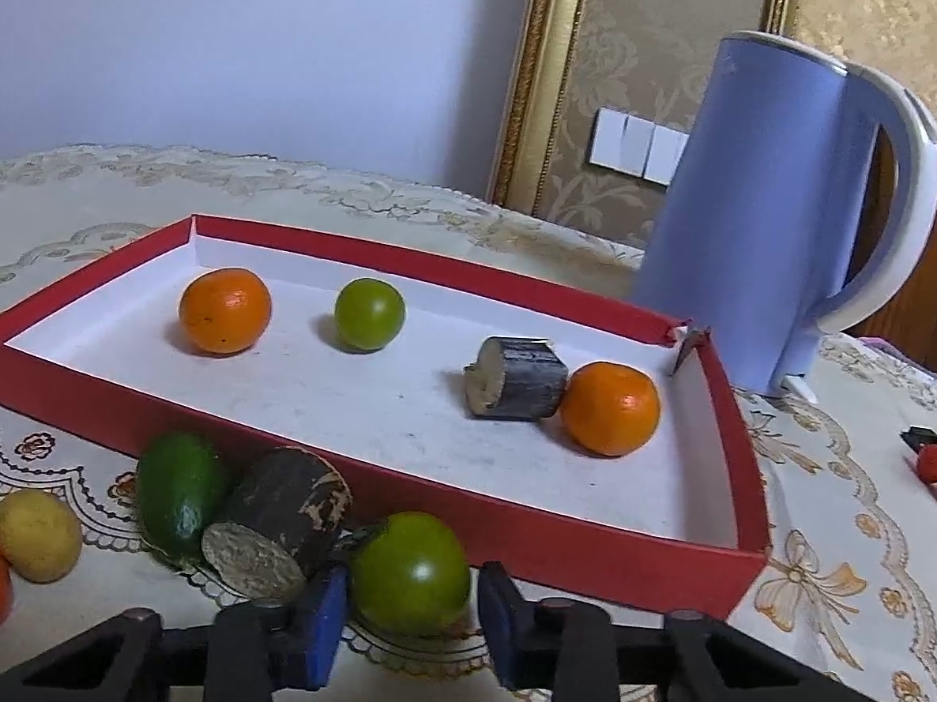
Is the green tomato @ [368, 305]'s width bigger than 5.1 cm?
[a] No
[b] Yes

a

which one closer to camera, the green tomato @ [368, 305] or the yellow fruit @ [34, 529]?
[a] the yellow fruit
[b] the green tomato

a

Which is nearer to us in this shot, the blue kettle or the red tray?
[a] the blue kettle
[b] the red tray

b

